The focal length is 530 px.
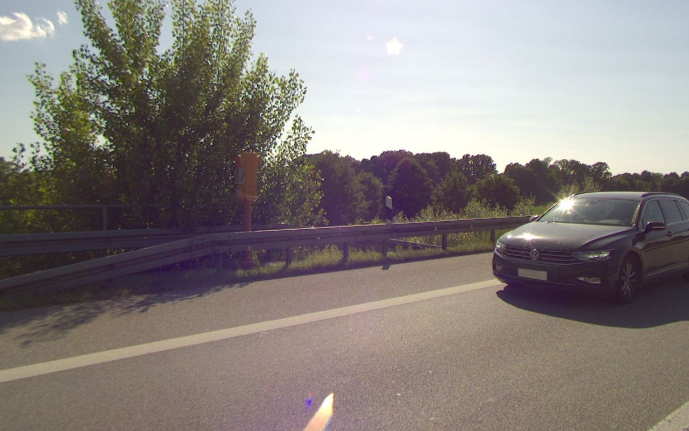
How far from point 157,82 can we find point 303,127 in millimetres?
3540

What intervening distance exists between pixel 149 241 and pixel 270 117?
3.84 meters

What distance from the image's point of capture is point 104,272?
7419 millimetres

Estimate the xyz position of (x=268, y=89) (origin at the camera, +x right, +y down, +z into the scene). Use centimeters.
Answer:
(-164, -258, 1128)

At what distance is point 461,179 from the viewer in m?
67.7

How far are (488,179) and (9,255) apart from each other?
6867 cm

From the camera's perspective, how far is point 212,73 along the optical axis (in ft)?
39.2

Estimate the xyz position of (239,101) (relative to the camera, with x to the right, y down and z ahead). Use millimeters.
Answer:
(-2334, -2437, 11763)

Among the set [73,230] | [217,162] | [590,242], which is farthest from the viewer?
[217,162]

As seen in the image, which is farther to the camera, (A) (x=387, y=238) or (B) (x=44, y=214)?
(A) (x=387, y=238)

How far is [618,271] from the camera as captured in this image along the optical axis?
686cm

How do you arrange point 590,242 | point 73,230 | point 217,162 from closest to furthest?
point 590,242 → point 73,230 → point 217,162

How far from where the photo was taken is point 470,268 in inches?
386

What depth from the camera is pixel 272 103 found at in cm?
1159

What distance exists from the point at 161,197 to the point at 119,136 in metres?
1.30

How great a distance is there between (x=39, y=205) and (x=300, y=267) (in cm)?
473

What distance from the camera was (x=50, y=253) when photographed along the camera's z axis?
27.5 feet

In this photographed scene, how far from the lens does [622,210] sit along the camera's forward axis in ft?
32.4

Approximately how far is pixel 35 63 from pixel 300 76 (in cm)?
561

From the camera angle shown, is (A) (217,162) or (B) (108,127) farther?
(A) (217,162)

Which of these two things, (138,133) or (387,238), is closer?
(138,133)

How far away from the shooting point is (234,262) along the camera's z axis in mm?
10115

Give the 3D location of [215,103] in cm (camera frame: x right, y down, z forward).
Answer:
(-279, -233, 1141)
